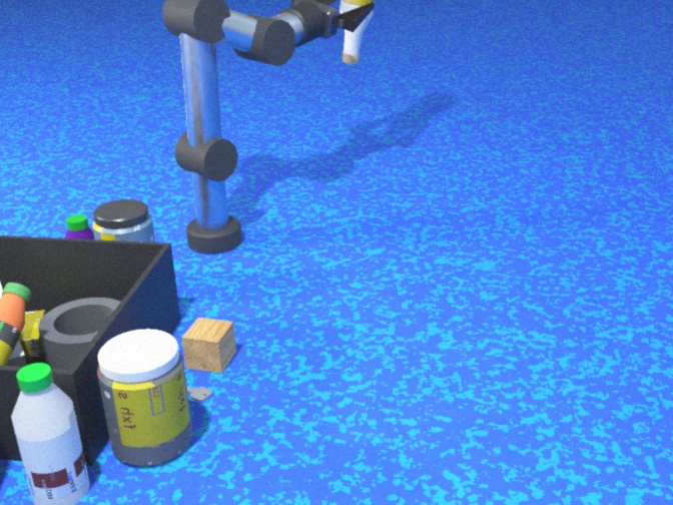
[request] Straight-line distance, the bottle at <49, 439> to the key at <199, 394>? In mm, please. Roughly is fine.
[reply] 225
[request] Straight-line distance, the cube at <209, 345> to the jar at <144, 397>? In mm, please. Roughly is fine.
[reply] 183
[request] Straight-line distance, the spot at <56, 357> to the spot at <45, 471>? In mm, please. Roughly is fine.
[reply] 242
